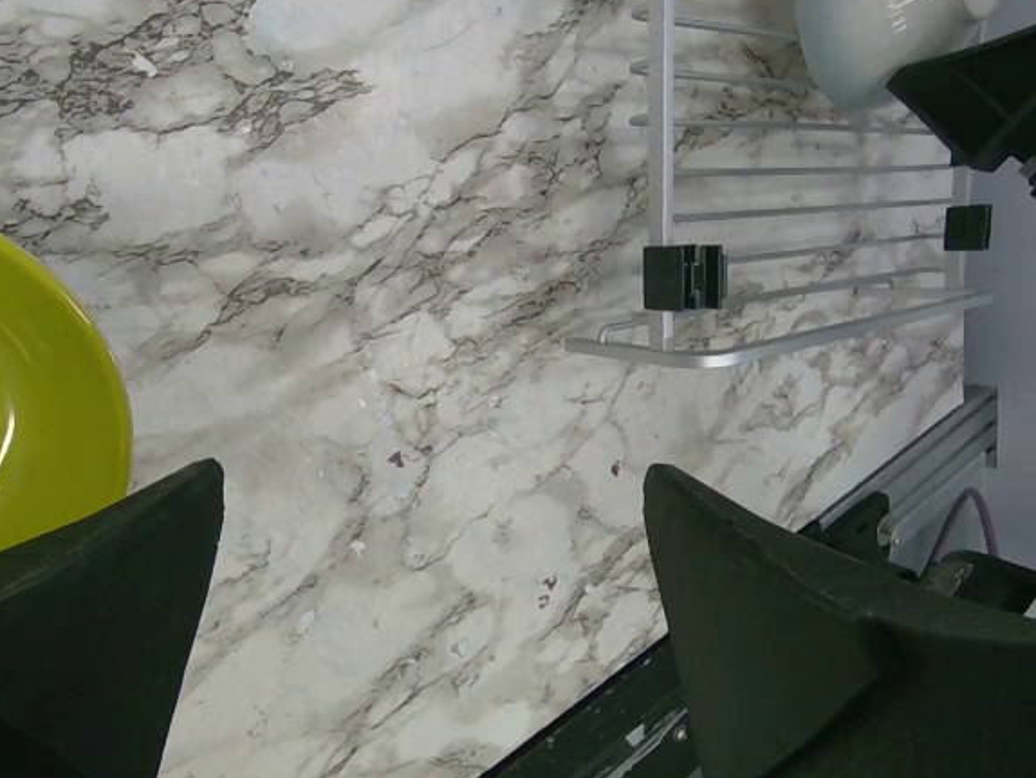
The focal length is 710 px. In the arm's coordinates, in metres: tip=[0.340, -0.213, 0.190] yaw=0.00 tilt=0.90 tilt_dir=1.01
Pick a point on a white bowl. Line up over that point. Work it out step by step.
White bowl: pixel (881, 9)
Where the gripper would land: (215, 384)
Error right in the image ≈ 0.315 m
Error up in the image ≈ 0.181 m
Image right, in the arm's axes = (cos(yaw), sin(yaw)) = (cos(0.00), sin(0.00)) = (1.000, 0.000)
Image up, in the arm's axes = (-sin(yaw), cos(yaw)) = (0.000, 1.000)
Move = error right · image right + error up · image up = 0.315 · (1.000, 0.000) + 0.181 · (0.000, 1.000) = (0.315, 0.181) m
Goal = tip + move = (0.340, -0.213) + (0.315, 0.181) = (0.655, -0.032) m
Distance to move = √(0.315² + 0.181²) = 0.363 m
Already lined up (within 0.02 m)? 0.363 ≥ 0.02, so no
